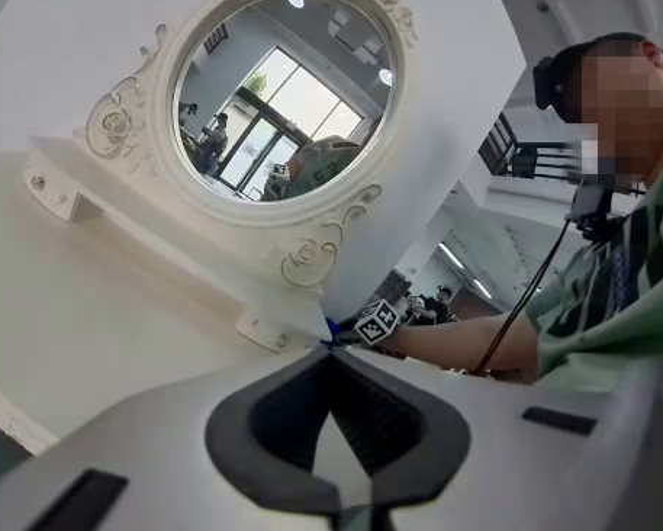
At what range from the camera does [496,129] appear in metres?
2.201

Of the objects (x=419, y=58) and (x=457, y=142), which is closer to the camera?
(x=419, y=58)

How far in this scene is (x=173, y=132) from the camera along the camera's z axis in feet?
1.083

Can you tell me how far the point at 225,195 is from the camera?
41.0cm

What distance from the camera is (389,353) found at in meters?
0.539

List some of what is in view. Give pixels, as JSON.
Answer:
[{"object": "mirror", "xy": [283, 103]}]

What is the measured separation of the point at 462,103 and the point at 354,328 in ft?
2.232

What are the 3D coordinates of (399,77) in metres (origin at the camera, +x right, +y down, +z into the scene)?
(0.163, -0.434, 0.390)

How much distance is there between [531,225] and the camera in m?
1.936

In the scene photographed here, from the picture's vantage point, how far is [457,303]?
4.420 m

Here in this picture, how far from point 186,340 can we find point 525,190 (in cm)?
306.7

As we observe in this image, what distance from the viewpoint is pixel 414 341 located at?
48.7 cm

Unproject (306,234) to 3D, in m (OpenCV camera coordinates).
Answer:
(-0.055, -0.069, 0.481)

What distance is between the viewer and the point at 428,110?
0.437 m

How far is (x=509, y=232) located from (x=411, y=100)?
3156 mm

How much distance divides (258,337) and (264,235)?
0.699 ft

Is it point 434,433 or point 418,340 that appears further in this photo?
point 418,340

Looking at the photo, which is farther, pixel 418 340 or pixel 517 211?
pixel 517 211
